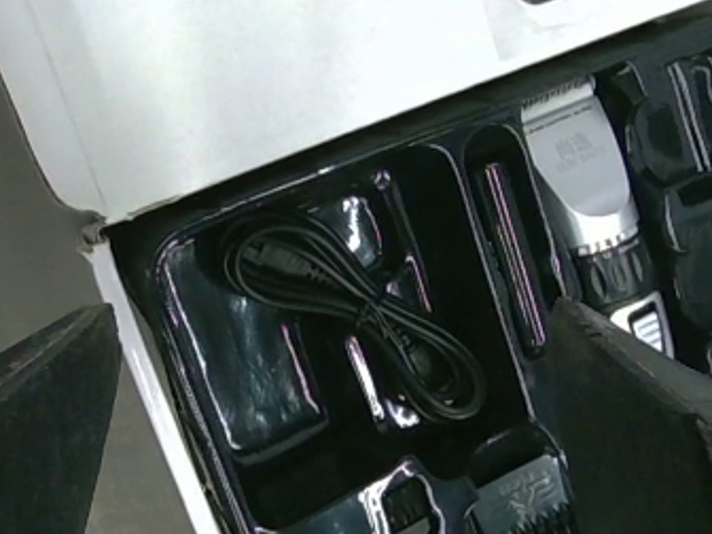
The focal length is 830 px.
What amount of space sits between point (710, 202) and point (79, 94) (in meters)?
0.228

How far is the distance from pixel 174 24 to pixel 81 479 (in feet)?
0.433

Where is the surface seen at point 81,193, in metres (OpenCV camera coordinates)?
(-0.071, -0.019, 0.209)

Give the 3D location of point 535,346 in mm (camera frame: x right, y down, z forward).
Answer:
(61, 27, 287)

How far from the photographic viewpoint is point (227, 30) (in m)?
0.222

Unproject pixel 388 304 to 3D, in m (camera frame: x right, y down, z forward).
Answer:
(0.011, 0.012, 0.288)

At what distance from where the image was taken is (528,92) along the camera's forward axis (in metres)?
0.275

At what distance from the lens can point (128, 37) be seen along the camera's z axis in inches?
8.32

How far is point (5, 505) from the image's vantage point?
3.88 inches

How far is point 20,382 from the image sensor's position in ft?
0.339

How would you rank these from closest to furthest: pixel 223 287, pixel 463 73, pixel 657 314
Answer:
pixel 463 73 → pixel 223 287 → pixel 657 314

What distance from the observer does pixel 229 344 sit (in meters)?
0.285

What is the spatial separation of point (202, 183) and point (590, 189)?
144 millimetres

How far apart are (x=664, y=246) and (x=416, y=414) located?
0.111 meters

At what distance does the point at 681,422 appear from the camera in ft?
0.304

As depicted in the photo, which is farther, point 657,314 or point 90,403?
point 657,314

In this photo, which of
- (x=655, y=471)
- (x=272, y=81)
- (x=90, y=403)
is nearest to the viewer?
(x=655, y=471)

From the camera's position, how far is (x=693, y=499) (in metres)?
0.091

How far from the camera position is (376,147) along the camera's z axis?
254mm

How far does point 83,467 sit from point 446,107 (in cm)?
17.8

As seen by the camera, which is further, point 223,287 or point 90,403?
point 223,287

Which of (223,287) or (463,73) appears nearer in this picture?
(463,73)

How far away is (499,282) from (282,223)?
7.5cm
